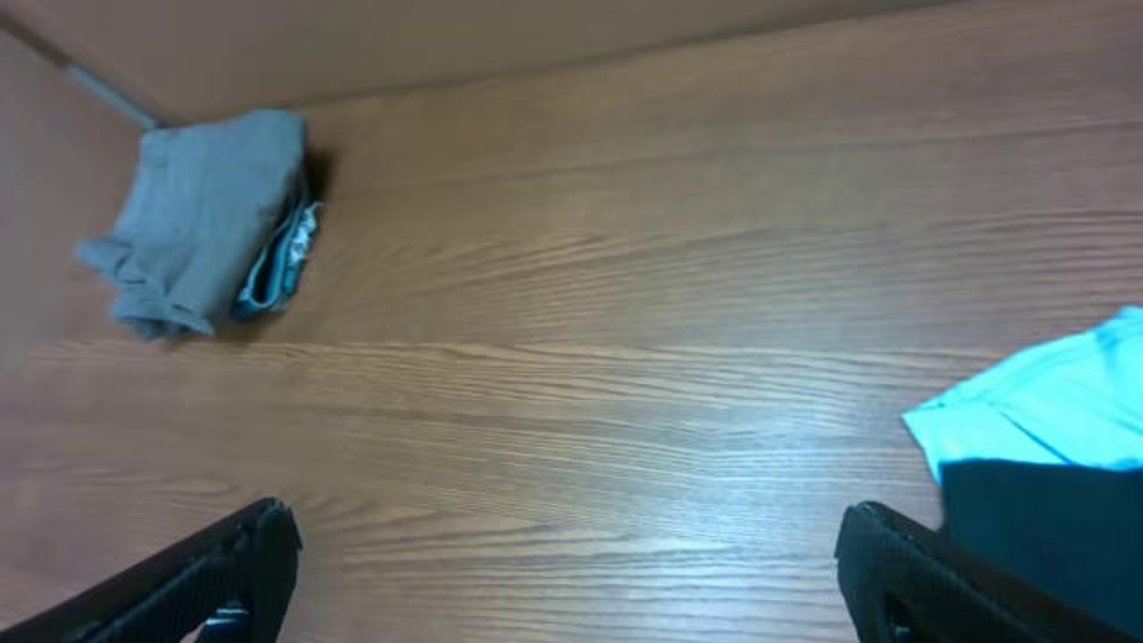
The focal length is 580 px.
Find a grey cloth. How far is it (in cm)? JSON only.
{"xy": [220, 168], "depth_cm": 71.4}
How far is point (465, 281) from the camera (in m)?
0.629
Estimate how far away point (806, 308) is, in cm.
50.0
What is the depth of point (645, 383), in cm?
51.9
